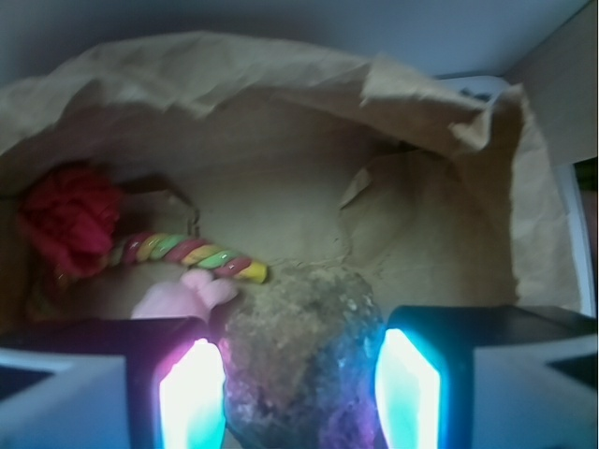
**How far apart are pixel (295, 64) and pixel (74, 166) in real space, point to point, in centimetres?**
13.8 centimetres

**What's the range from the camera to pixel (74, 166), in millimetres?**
162 millimetres

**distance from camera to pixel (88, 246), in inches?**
6.5 inches

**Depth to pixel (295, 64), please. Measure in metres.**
0.093 metres

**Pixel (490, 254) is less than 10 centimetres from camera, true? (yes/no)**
No

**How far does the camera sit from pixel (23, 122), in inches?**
3.7 inches

